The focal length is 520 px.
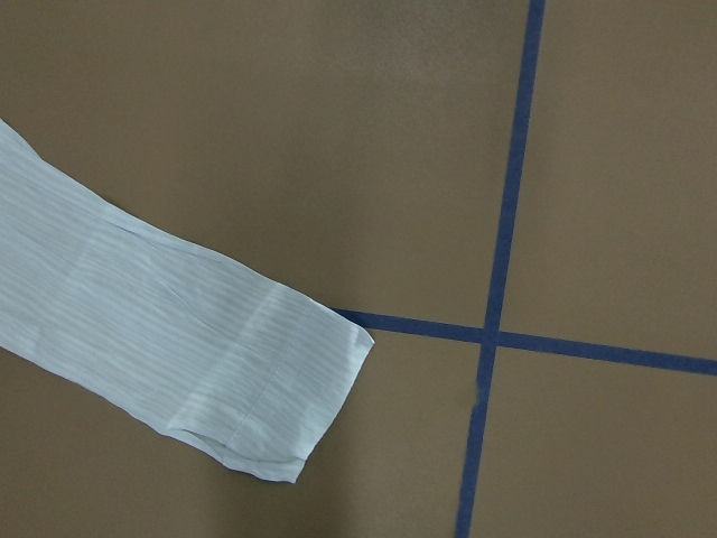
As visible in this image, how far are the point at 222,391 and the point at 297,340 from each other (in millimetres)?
60

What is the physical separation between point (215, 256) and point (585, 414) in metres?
0.261

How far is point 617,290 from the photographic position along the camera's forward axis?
332mm

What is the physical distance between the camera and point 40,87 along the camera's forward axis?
35.2 centimetres

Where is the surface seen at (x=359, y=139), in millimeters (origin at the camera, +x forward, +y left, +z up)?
(341, 1, 84)

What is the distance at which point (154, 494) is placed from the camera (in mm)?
346

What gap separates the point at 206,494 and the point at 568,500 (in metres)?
0.236

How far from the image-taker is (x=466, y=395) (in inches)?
13.22

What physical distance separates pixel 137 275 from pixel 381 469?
20.6 cm

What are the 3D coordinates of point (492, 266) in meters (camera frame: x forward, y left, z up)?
(0.336, -0.086, 0.001)

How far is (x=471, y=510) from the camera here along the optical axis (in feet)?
1.100

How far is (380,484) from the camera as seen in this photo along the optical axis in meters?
0.339

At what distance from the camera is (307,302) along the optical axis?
33.9cm

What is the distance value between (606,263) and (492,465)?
5.88 inches

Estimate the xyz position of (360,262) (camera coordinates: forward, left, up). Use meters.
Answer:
(0.340, 0.000, 0.003)

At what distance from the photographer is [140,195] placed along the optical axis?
34.8 centimetres

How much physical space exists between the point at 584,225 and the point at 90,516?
379 millimetres

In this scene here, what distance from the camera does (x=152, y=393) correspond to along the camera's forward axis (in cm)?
34.4
